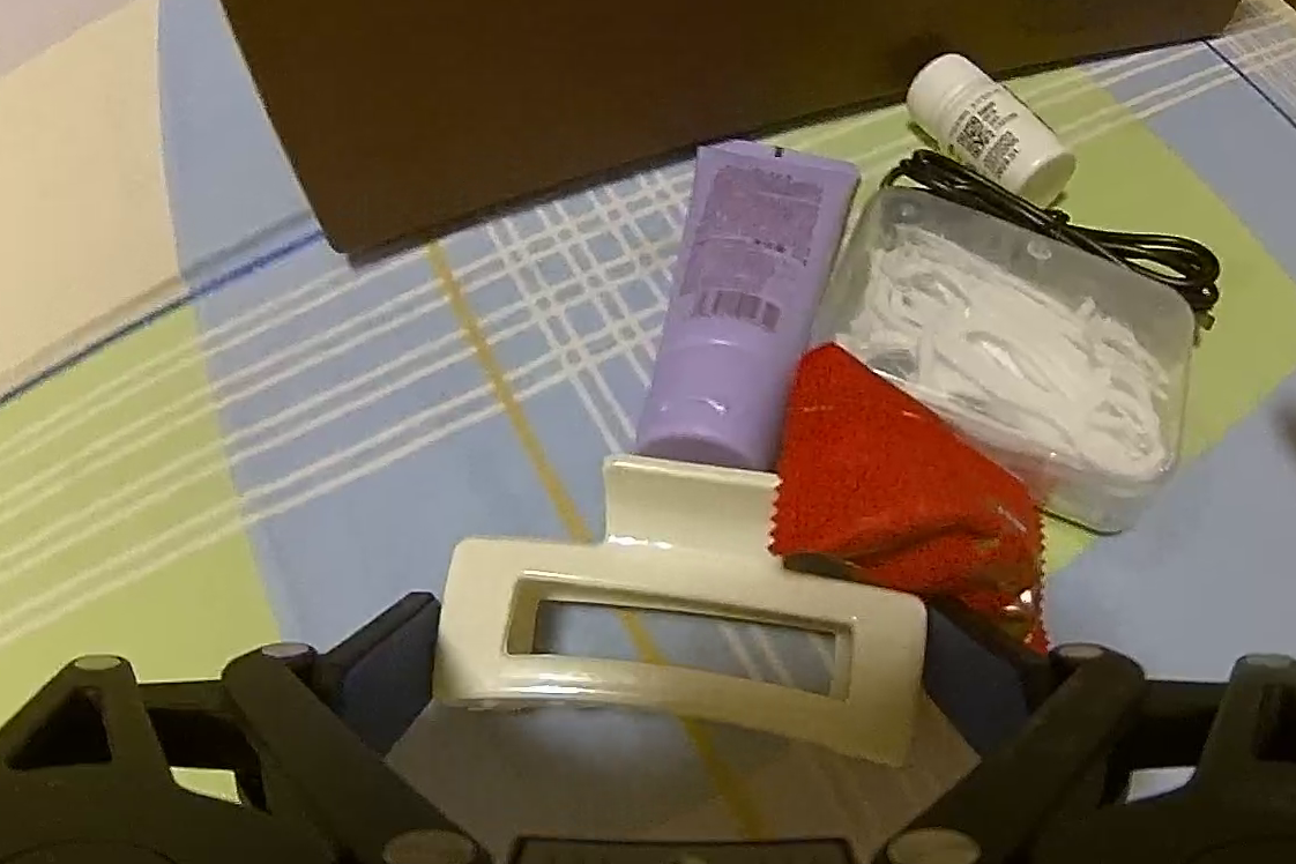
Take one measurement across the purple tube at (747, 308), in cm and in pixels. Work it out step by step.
Physical span ≈ 3.1 cm
Edges: (673, 292), (811, 322)
Span in pixels = √((811 − 673)² + (322 − 292)²) = 141 px
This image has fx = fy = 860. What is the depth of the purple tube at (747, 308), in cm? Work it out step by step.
Depth = focal length × physical span ÷ span in pixels = 860 × 3.1 ÷ 141 = 18.9 cm
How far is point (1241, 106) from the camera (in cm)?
25.9
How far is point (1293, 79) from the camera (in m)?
0.272
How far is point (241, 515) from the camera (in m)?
0.182
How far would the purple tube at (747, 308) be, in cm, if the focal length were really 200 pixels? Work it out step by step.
Depth = focal length × physical span ÷ span in pixels = 200 × 3.1 ÷ 141 = 4.4 cm
